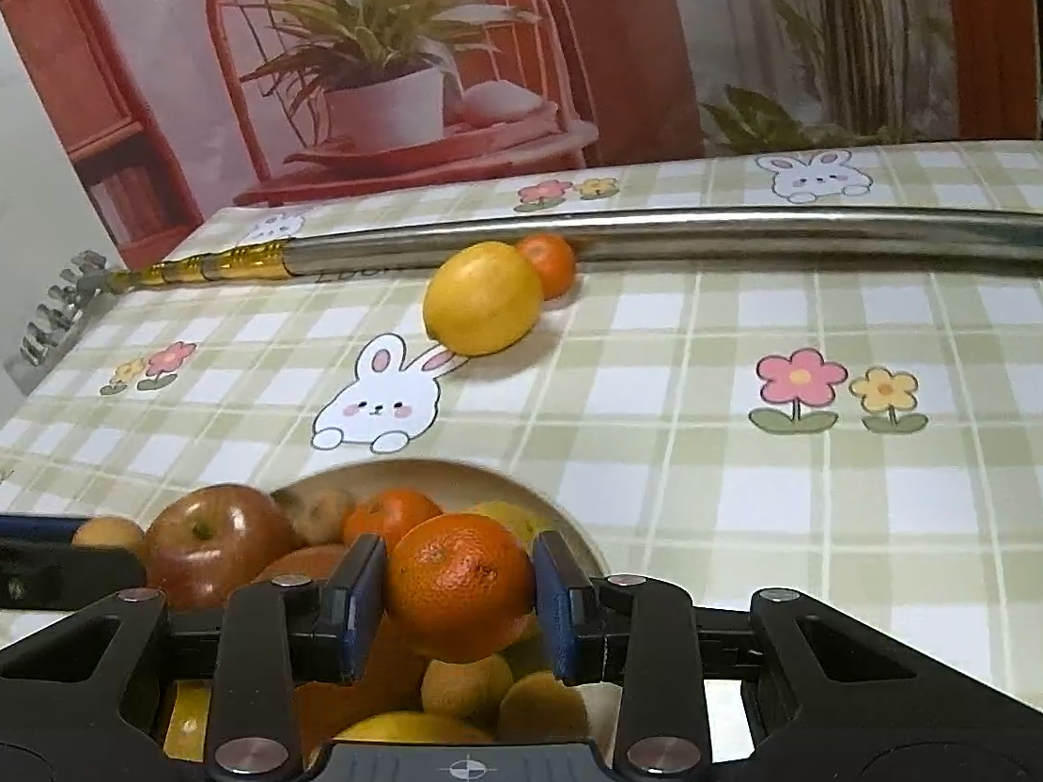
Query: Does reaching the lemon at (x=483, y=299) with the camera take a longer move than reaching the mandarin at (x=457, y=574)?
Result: Yes.
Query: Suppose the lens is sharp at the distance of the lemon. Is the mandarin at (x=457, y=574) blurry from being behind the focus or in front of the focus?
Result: In front of the focus.
